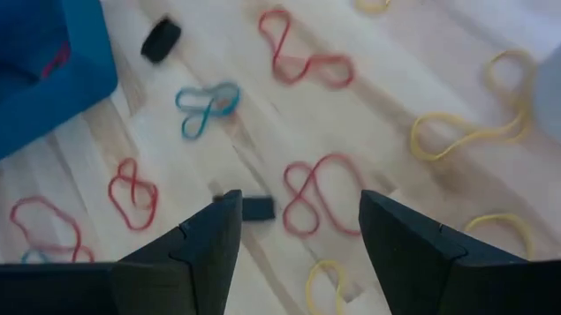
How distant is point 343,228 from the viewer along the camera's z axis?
9.20 inches

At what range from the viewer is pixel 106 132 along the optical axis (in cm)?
33.1

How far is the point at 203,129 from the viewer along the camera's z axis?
0.294 meters

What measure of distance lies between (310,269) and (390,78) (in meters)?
0.176

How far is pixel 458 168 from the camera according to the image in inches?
8.68

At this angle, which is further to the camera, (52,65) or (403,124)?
(52,65)

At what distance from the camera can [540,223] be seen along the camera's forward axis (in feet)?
0.650

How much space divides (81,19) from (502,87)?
0.422 metres

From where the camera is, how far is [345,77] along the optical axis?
26.4 centimetres

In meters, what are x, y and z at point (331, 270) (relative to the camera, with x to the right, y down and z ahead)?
(0.041, 0.090, 0.229)

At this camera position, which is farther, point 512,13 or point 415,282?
point 512,13

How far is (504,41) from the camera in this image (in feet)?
0.761

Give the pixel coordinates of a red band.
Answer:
[320, 197]

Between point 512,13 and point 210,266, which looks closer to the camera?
point 210,266

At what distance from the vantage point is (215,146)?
286 mm

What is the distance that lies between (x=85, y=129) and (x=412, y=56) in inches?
14.45

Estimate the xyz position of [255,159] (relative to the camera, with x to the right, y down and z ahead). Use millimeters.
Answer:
(-23, 2, 270)
